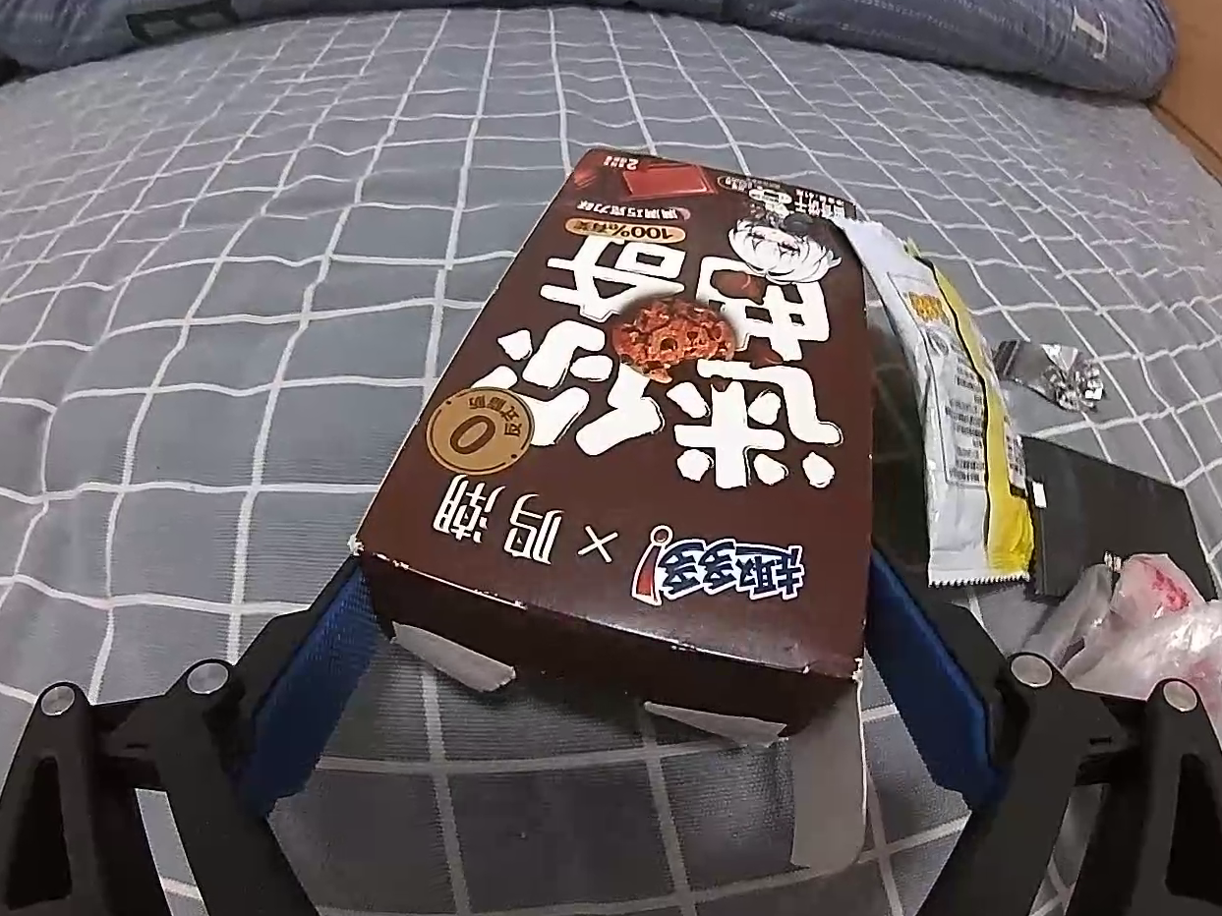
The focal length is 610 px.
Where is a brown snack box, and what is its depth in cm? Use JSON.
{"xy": [629, 490], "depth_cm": 10.8}
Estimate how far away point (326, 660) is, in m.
0.08
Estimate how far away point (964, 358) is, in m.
0.15
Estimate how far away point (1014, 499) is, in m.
0.15
